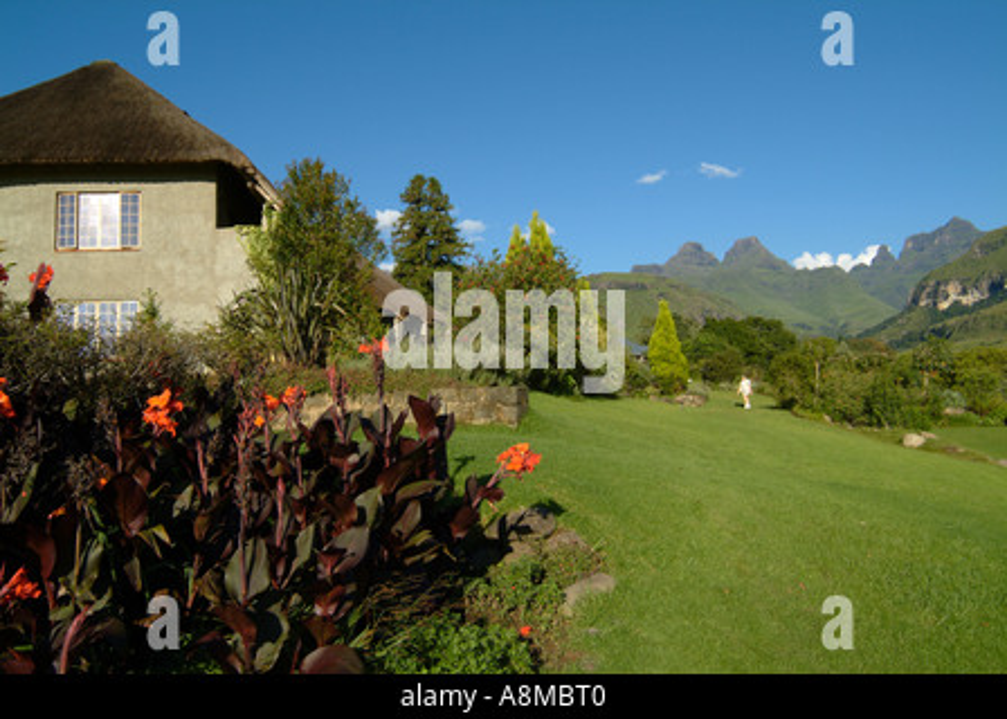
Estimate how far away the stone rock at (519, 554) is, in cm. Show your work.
Edges: (501, 560), (532, 547)
Actual size ≈ 28.3 cm
Apparent size = √((532 - 501)² + (560 - 547)²) = 34 px
Focal length ≈ 610 px
Distance from the camera = focal length · actual size / apparent size = 610 · 28.3 / 34 = 507.7 cm
